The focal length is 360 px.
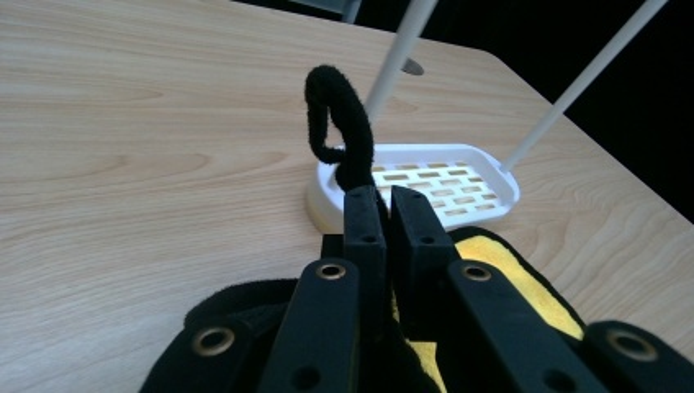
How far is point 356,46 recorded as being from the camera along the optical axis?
0.41 metres

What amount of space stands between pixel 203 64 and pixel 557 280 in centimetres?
31.2

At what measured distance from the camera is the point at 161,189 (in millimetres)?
188

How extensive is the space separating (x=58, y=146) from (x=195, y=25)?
0.18 metres

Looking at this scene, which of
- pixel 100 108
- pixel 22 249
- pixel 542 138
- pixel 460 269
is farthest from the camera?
pixel 542 138

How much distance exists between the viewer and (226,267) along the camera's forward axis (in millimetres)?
172

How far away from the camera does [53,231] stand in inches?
6.07

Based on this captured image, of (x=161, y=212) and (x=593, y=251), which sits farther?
(x=593, y=251)

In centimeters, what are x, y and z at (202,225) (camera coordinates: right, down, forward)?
(-7.5, 1.5, 18.3)

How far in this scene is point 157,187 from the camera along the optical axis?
7.41 inches

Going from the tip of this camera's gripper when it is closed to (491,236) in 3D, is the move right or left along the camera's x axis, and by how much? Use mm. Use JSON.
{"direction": "right", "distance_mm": 91}

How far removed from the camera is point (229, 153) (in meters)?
0.22

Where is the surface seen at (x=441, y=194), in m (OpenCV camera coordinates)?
(0.067, -0.002, 0.254)

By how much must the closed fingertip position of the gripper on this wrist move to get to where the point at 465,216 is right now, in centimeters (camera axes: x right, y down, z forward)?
(7.1, 0.6, 12.8)

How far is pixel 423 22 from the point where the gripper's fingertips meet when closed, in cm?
7.5

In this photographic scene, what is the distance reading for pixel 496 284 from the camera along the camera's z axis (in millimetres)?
66

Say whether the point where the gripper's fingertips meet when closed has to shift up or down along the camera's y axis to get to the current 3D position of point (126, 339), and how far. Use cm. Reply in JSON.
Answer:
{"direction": "down", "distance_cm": 4.8}

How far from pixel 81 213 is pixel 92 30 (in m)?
0.17

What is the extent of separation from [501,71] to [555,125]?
13.4cm

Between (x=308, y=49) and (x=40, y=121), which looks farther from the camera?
(x=308, y=49)

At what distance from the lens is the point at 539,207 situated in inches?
12.31

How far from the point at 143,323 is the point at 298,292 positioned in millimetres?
113

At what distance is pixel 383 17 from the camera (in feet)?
6.99

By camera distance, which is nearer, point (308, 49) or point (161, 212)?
point (161, 212)

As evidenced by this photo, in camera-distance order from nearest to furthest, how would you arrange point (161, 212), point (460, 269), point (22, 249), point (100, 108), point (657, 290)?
point (460, 269) < point (22, 249) < point (161, 212) < point (100, 108) < point (657, 290)

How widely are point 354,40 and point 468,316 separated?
0.42 metres

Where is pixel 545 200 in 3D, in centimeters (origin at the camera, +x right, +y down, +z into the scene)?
(18.3, 0.3, 32.6)
